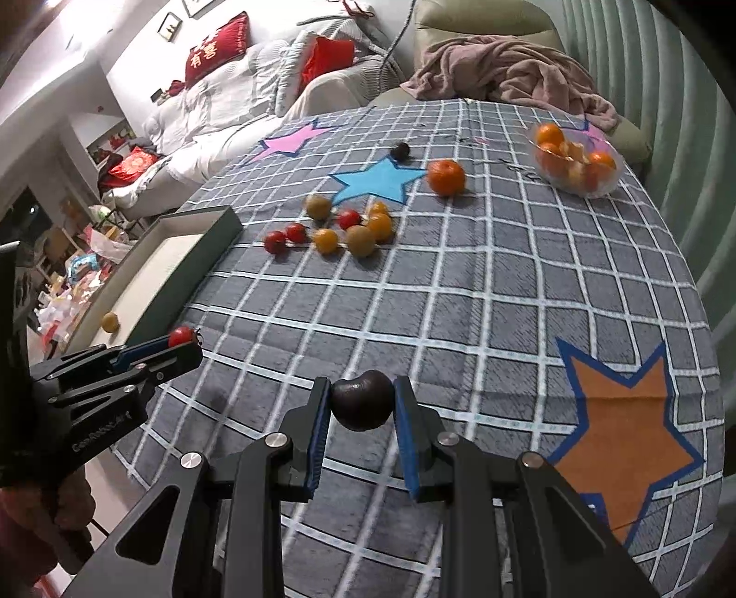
### Which of these is closer to the viewer: point (x=476, y=296) or the dark plum at (x=363, y=400)? Answer in a sentence.
Of the dark plum at (x=363, y=400) and point (x=476, y=296), the one nearer the lens is the dark plum at (x=363, y=400).

### Where along the depth axis is point (x=383, y=280), counting from the camera? In centimeters, please. Answer in a sentence.
The estimated depth of point (x=383, y=280) from the camera is 21.1 centimeters.

### Which sits in front relative to the camera, point (x=425, y=199) or point (x=314, y=444)? Answer in a sentence.
Of point (x=425, y=199) and point (x=314, y=444), nearest the camera position is point (x=314, y=444).

### is point (x=135, y=385) behind point (x=470, y=125) depth-wise
(yes/no)
No

### Say the depth of point (x=134, y=225). In centimeters, please. Answer in a sentence.
The depth at point (x=134, y=225) is 216.6 centimeters.

### How far is the dark plum at (x=363, y=400) located from point (x=134, y=225)? In centimeters, please. Answer in a sentence.
The dark plum at (x=363, y=400) and point (x=134, y=225) are 328.6 centimeters apart.

